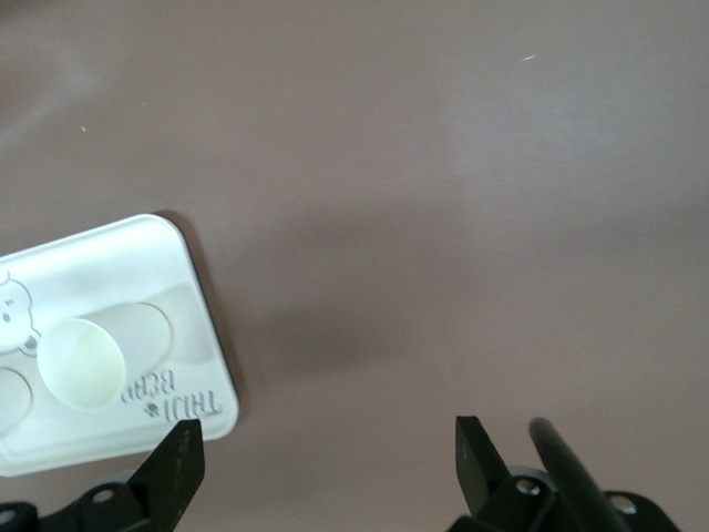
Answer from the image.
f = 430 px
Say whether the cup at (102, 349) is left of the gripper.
yes
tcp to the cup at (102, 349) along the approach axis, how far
17.3 cm
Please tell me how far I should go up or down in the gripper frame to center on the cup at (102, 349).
2.5 cm down
